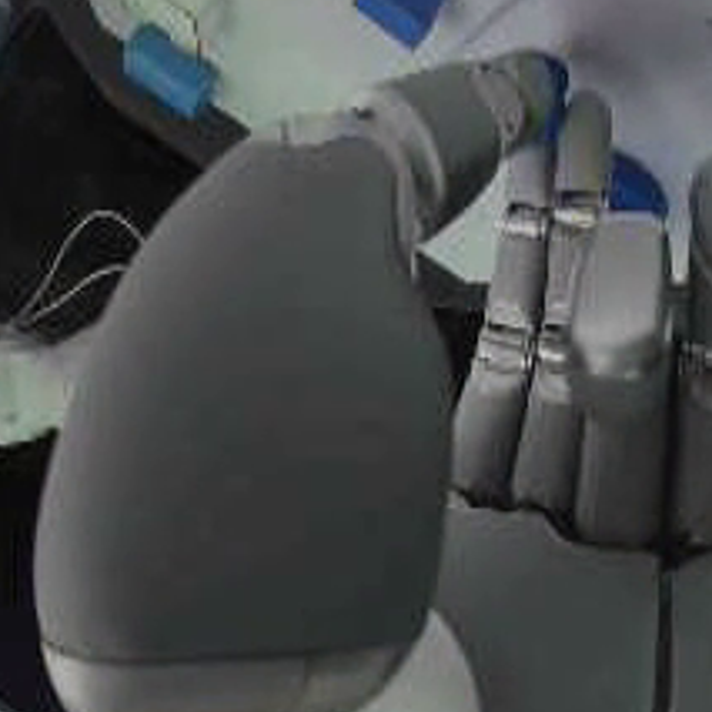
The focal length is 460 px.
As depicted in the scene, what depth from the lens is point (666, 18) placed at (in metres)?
0.082

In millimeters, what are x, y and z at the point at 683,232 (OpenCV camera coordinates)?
(137, -37, 155)

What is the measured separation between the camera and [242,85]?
262mm

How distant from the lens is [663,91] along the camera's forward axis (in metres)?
0.104

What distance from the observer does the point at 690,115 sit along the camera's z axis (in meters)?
0.105

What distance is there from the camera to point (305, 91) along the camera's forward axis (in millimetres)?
225

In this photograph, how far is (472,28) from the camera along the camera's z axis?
4.58 inches

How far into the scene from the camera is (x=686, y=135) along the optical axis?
0.113 meters

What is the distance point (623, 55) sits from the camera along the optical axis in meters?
0.102

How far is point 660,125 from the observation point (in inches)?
4.59
